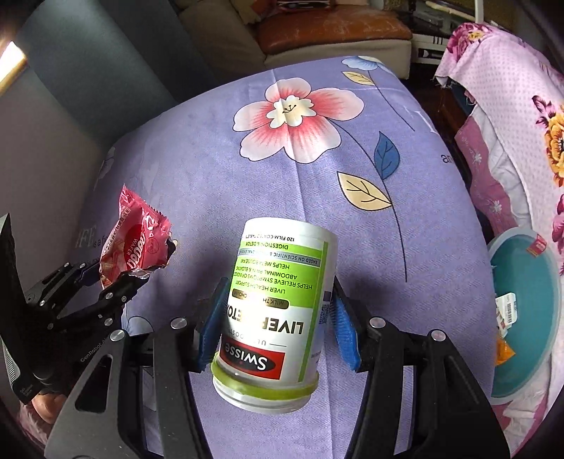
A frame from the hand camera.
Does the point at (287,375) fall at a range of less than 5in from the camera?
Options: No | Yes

Yes

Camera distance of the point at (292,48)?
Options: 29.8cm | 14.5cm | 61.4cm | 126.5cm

61.4cm

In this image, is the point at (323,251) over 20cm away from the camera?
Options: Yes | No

No

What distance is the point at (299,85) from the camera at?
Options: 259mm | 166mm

259mm

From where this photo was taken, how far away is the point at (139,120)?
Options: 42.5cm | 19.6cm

42.5cm

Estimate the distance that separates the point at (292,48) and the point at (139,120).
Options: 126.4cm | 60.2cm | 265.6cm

60.2cm

